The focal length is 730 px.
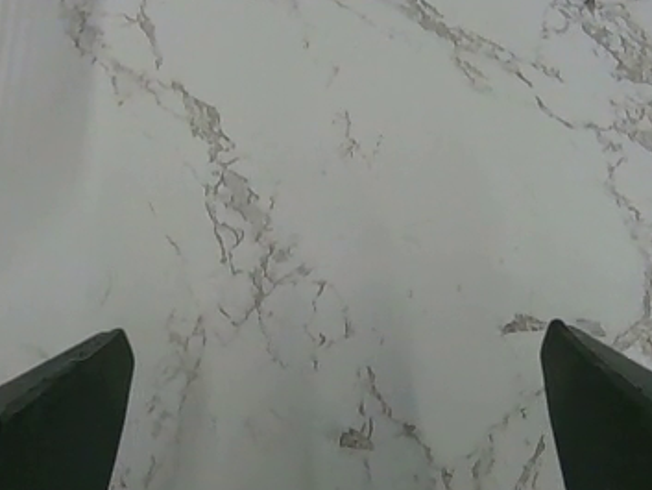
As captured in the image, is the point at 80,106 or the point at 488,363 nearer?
the point at 488,363

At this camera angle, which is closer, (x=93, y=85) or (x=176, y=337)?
(x=176, y=337)

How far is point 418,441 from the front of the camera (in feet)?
0.660

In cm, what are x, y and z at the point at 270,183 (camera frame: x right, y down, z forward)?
(-1.8, -2.0, 23.7)

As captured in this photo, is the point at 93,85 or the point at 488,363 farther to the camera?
the point at 93,85

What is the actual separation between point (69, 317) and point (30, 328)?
1.1cm

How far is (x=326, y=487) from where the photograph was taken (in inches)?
7.68

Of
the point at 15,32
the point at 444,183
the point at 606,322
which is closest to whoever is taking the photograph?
the point at 606,322

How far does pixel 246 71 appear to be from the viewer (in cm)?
25.8

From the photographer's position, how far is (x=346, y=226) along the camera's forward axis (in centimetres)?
23.1

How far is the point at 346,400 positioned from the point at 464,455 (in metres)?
0.036

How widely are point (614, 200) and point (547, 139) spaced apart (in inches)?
1.21

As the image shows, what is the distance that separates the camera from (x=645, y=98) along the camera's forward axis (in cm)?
25.8

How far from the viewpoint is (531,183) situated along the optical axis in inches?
9.47

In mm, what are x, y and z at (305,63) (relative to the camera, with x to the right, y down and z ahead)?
(-7, -65, 261)

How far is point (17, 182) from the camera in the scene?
235mm

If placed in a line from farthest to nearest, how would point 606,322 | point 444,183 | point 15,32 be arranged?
point 15,32
point 444,183
point 606,322

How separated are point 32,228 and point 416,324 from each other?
0.123 meters

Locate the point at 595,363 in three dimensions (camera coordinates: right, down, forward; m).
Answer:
(0.045, 0.020, 0.119)

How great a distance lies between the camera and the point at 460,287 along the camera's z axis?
0.223 meters

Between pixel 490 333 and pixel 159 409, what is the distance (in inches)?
3.89

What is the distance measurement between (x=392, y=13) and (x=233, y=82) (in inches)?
2.63

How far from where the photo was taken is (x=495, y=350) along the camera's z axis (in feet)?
0.702
